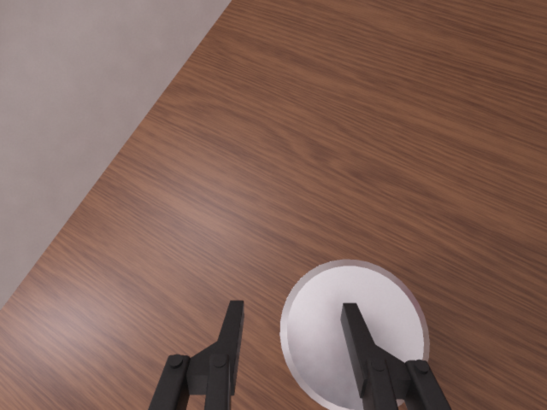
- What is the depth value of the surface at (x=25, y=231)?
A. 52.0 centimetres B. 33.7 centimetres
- A.
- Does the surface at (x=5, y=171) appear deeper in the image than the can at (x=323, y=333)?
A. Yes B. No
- A.
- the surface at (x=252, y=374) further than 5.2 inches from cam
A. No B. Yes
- B.
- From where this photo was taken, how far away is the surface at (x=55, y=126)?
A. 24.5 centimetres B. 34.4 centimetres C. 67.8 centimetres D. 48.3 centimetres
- D.
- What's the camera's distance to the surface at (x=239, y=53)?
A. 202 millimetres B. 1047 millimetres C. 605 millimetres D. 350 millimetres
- D.
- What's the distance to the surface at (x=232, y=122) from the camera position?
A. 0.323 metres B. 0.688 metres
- A.
